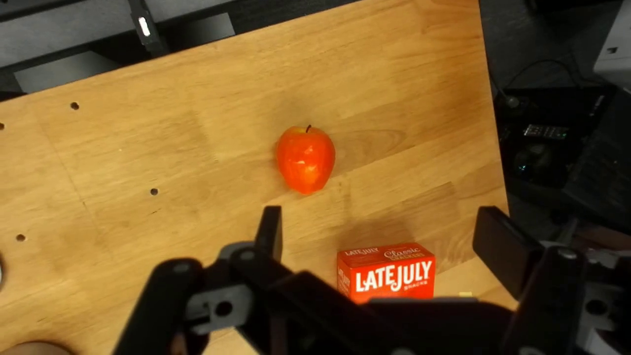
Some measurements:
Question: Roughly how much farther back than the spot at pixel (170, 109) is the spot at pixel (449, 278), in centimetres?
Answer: 17.7 centimeters.

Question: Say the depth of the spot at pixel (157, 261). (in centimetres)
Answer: 48.4 centimeters.

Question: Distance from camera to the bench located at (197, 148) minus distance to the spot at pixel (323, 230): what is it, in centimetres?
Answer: -7.3 centimeters.

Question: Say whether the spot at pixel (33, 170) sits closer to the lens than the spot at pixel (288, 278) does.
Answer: No.

